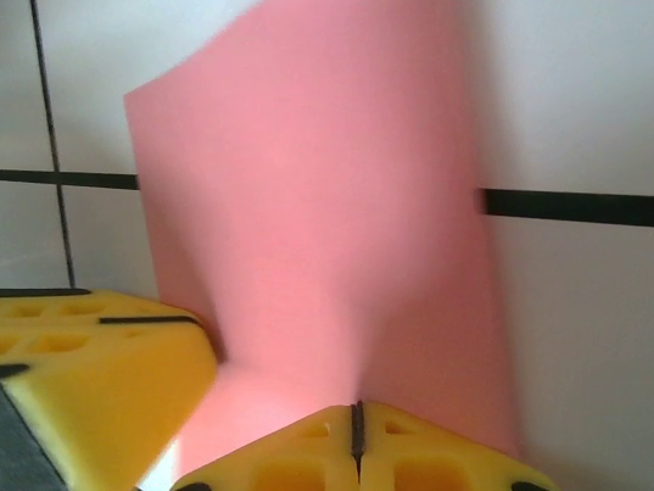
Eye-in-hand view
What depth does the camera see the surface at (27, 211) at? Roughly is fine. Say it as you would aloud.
seventeen centimetres
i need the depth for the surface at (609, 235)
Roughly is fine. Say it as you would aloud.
six centimetres
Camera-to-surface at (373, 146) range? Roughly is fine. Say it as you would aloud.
eight centimetres
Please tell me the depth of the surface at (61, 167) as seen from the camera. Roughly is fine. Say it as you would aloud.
fifteen centimetres
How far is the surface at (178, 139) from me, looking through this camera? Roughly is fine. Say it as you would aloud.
eleven centimetres
